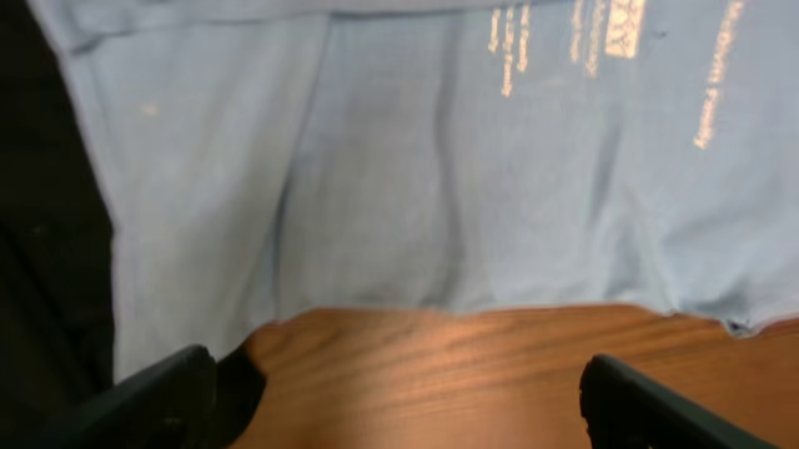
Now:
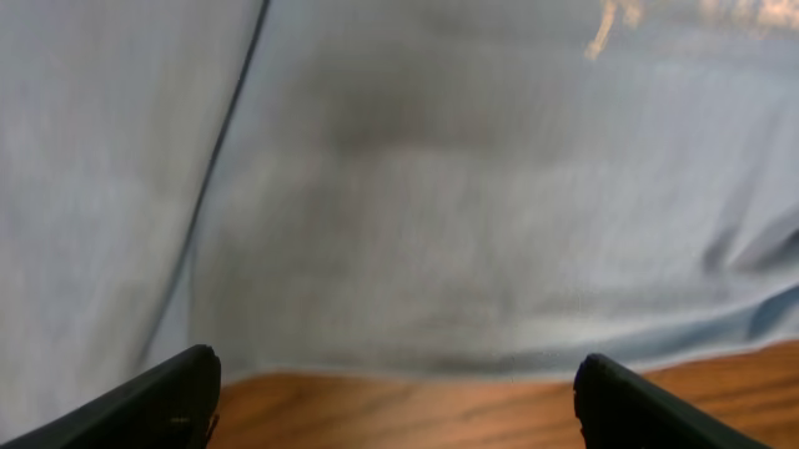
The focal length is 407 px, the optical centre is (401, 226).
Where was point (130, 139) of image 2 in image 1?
[238, 164]
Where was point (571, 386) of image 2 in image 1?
[519, 323]
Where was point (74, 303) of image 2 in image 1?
[198, 269]
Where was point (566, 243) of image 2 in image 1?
[511, 229]
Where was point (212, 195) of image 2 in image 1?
[288, 199]
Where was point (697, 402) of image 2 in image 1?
[602, 334]
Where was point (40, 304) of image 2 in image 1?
[179, 269]
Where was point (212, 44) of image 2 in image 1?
[293, 107]
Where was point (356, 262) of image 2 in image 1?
[379, 242]
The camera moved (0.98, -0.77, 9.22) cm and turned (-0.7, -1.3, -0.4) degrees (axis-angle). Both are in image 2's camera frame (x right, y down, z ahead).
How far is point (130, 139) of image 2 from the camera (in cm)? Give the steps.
Match in image 1: (238, 164)
Lens distortion: small
Without the rotation = (238, 164) rotated by (0.7, 1.3, 0.4) degrees = (249, 158)
Disparity in x = 249 − 130 = 119 px
Pixels from centre = 249 − 401 = -152 px
Depth = (focal length × move right − pixels from centre × move ahead) / disparity = (407 × 0.98 − (-152) × 9.22) / 119 = (398.86 − (-1401.44)) / 119 = 1800.3 / 119 = 15.1 cm
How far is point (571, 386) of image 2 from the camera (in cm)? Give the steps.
Match in image 1: (519, 323)
Lens distortion: small
Without the rotation = (519, 323) rotated by (0.7, 1.3, 0.4) degrees = (528, 319)
Disparity in y = 319 − 386 = -67 px
Pixels from centre = 319 − 226 = 93 px
Depth = (focal length × move down − pixels from centre × move ahead) / disparity = (407 × (-0.77) − 93 × 9.22) / (-67) = (-313.39 − 857.46) / (-67) = -1170.85 / (-67) = 17.5 cm
